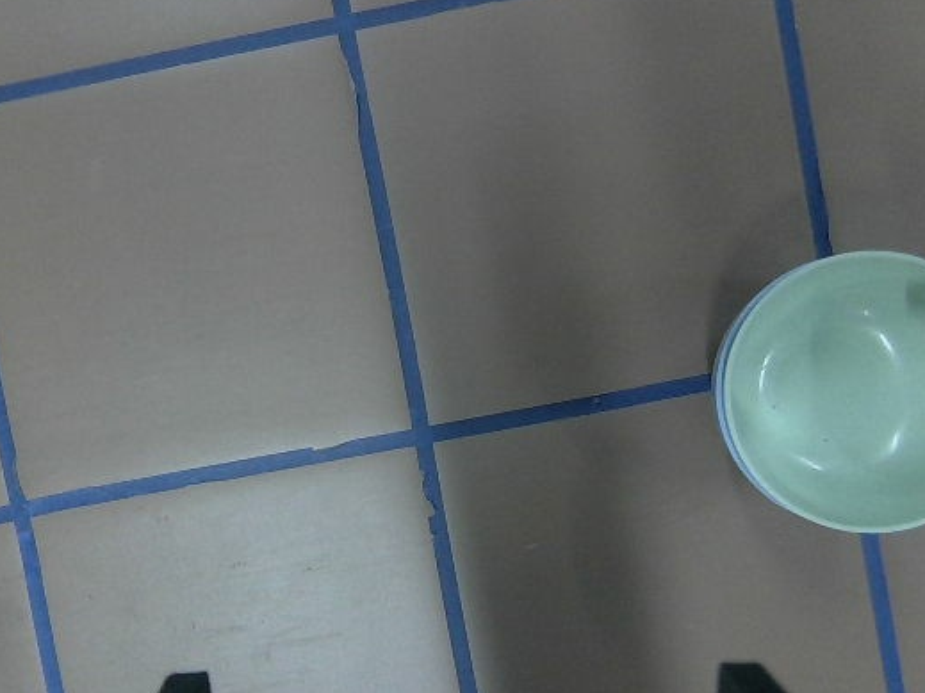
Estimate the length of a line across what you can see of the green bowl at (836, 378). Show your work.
Actual size ~ 13.9 cm
Edge pixels: (836, 257), (836, 528)
Size in the image = 528 - 257 = 271 px
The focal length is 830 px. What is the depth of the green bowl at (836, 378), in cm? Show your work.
Depth = focal length * actual size / size in the image = 830 * 13.9 / 271 = 42.6 cm
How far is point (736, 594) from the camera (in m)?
0.481
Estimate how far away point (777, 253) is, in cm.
46.9
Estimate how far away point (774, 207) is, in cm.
46.6
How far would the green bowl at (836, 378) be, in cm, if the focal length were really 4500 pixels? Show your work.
Depth = focal length * actual size / size in the image = 4500 * 13.9 / 271 = 230.8 cm
